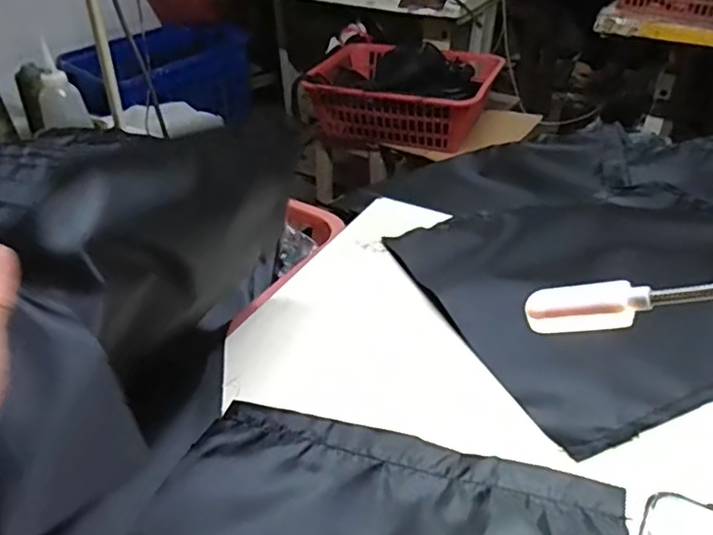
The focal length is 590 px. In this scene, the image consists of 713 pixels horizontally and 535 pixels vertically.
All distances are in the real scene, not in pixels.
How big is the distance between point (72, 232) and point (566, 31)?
2642 millimetres

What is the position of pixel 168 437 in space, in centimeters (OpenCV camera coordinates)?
(-13.9, 12.5, 44.0)

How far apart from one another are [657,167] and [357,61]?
3.519 ft

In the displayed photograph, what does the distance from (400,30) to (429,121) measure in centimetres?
43.2

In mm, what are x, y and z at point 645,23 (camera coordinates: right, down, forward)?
(666, -560, 1369)

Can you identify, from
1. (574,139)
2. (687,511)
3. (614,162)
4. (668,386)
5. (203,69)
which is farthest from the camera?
(203,69)

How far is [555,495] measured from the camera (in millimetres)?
399

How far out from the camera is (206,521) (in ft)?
1.271

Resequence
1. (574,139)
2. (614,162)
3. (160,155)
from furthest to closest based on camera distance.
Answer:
1. (574,139)
2. (614,162)
3. (160,155)

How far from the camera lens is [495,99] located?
5.547ft

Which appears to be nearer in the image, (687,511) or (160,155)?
(160,155)

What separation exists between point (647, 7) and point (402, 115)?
0.602 meters

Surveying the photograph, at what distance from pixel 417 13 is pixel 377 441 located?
1422 mm

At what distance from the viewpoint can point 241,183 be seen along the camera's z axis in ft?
1.399

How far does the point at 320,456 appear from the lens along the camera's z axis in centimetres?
43.1

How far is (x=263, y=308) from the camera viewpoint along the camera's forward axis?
1.874 feet

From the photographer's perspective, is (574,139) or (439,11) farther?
(439,11)

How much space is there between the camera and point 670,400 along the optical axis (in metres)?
0.455

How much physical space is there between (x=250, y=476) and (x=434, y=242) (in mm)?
325

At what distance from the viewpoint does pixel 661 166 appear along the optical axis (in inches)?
30.86

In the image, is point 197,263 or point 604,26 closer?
point 197,263

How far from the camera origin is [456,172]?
93.5 cm

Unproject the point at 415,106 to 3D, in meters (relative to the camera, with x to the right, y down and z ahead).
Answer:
(0.138, -0.374, 1.386)
